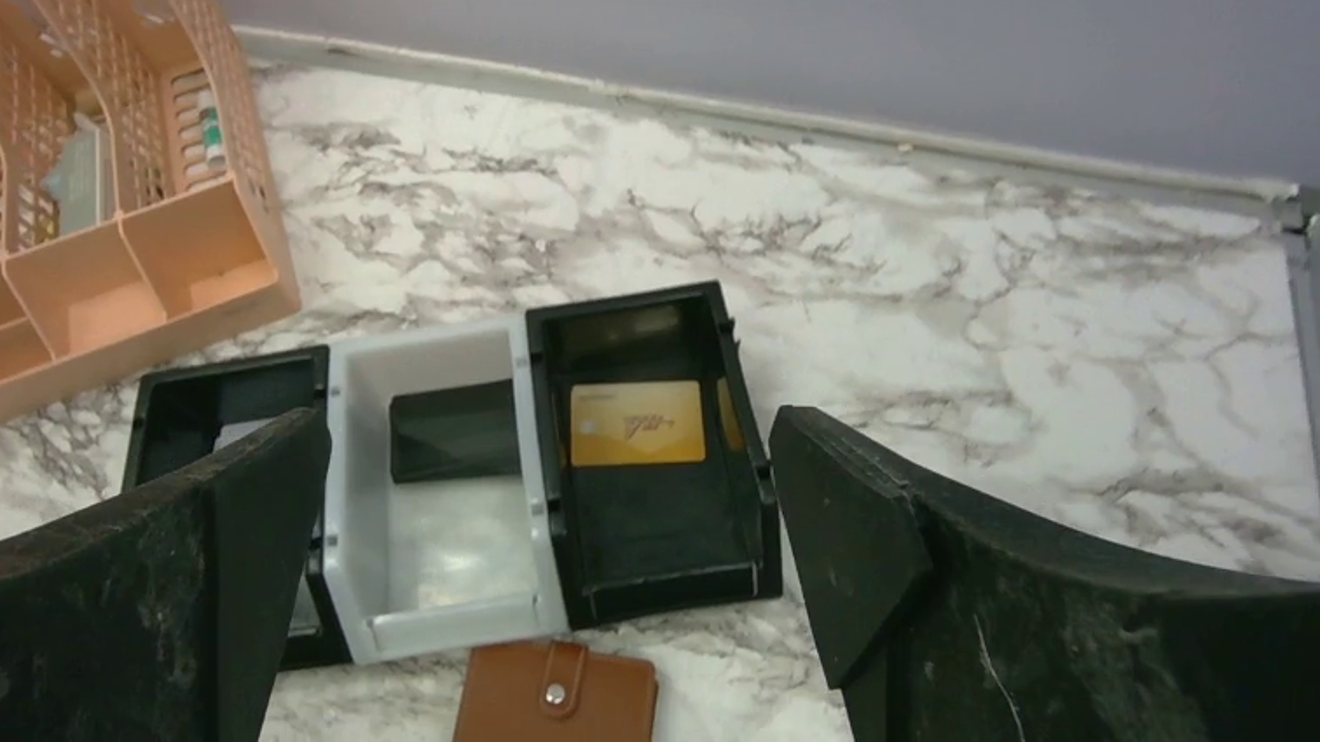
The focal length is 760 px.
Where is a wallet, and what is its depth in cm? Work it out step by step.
Pixel: (550, 690)
Endpoints: (463, 692), (657, 692)
Apparent size = 657 - 463 = 194 px
Real size ≈ 10.6 cm
Distance = focal length · real size / apparent size = 760 · 10.6 / 194 = 41.5 cm
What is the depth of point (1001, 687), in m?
0.07
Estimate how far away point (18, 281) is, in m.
0.51
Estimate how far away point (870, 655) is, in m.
0.10
